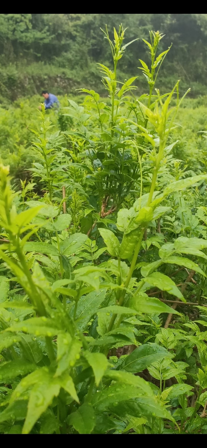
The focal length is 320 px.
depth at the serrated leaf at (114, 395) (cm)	51
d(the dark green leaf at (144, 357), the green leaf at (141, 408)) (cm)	10
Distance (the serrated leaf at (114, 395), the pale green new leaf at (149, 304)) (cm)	15
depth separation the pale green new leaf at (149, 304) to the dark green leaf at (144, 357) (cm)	12
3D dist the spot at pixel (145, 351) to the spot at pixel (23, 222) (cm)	39
